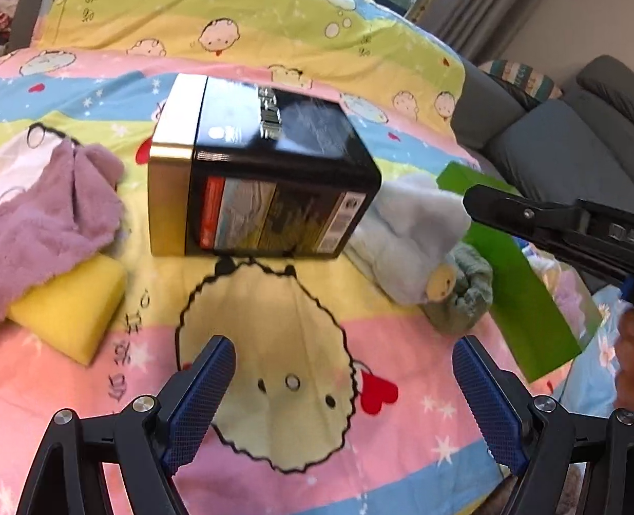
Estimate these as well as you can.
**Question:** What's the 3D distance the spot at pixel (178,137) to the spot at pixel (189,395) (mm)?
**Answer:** 132 mm

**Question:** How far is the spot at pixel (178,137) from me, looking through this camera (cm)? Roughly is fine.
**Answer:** 15 cm

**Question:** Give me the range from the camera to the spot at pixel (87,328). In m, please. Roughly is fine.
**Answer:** 0.13 m

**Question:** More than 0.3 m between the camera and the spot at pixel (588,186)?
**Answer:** Yes

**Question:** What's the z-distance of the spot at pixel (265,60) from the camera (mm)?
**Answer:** 490 mm

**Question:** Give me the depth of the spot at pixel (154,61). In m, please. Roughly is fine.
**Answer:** 0.36 m

